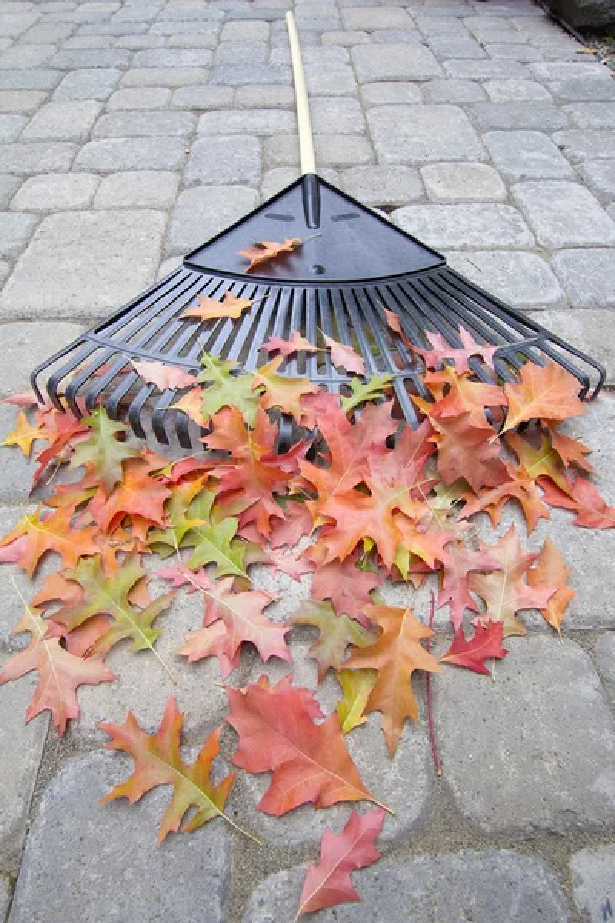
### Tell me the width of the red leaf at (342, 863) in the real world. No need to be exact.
5cm

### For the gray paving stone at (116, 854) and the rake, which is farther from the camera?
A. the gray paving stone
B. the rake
B

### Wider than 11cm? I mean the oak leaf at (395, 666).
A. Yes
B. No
B

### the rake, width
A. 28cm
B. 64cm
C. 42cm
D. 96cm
B

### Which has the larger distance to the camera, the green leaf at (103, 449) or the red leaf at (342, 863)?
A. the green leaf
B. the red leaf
A

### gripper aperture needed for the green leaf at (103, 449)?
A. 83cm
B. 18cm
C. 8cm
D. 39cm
C

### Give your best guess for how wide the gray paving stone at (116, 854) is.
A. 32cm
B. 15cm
B

